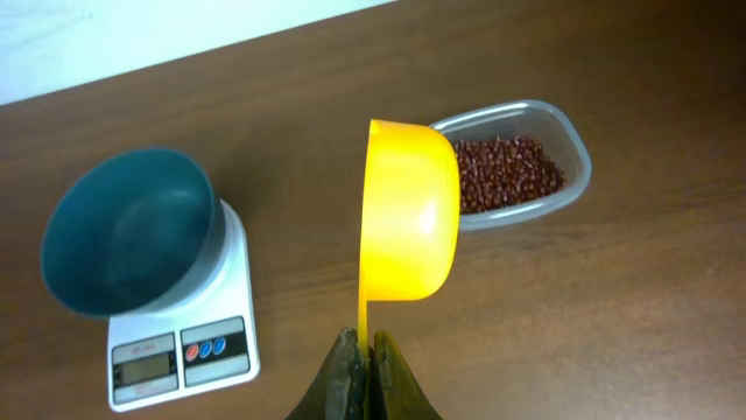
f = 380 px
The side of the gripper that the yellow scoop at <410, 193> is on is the right.
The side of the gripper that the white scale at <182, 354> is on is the left.
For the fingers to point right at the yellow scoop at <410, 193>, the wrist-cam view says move up.
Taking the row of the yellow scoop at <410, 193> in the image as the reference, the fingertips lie below it.
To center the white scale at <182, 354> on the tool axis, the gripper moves 190 mm left and 218 mm down.
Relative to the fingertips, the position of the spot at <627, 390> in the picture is lower.
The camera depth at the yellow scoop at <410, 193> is 101 mm.
